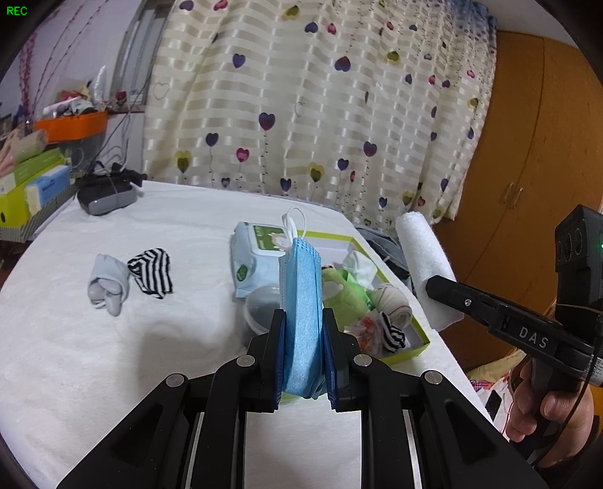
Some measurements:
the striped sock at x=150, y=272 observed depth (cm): 26.3
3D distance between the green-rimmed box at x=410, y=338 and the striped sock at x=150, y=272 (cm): 38.8
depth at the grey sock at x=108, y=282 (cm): 20.4
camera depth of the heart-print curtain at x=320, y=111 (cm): 68.6
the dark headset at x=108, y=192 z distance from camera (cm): 34.0
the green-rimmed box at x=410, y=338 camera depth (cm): 31.4
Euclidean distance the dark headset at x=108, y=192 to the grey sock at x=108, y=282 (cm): 26.7
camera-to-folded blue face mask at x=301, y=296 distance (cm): 10.9
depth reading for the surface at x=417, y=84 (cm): 65.3
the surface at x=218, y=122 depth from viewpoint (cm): 59.7
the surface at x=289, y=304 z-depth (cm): 10.9
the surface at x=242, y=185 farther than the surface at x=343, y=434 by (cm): 59.7
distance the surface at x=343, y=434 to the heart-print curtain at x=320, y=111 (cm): 84.2
